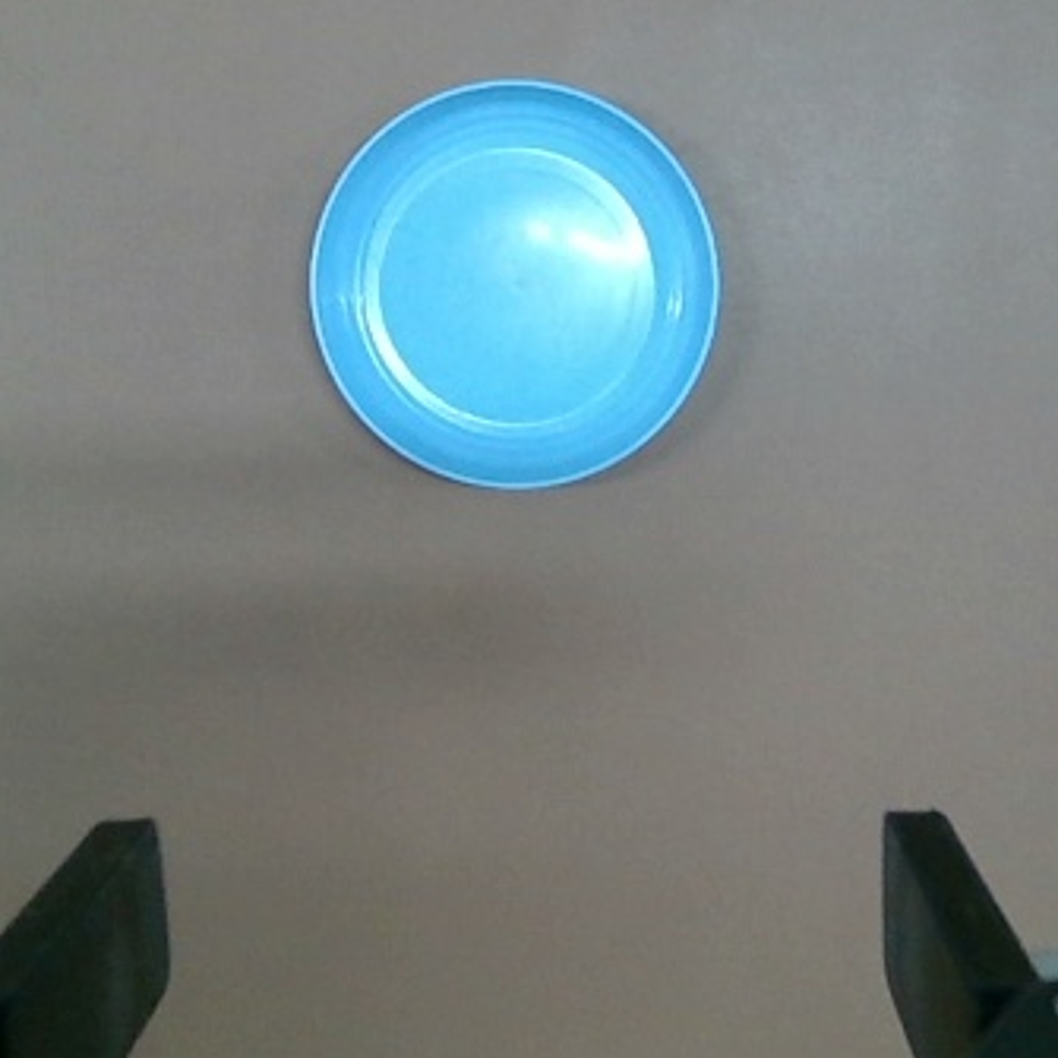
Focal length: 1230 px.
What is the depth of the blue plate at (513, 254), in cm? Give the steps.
True size ≈ 19.8 cm
Edge pixels: (311, 285), (718, 285)
Size in the image = 718 − 311 = 407 px
Depth = focal length × true size / size in the image = 1230 × 19.8 / 407 = 59.8 cm
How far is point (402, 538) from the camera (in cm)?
62.4
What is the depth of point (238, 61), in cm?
60.9
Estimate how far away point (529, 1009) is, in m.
0.64
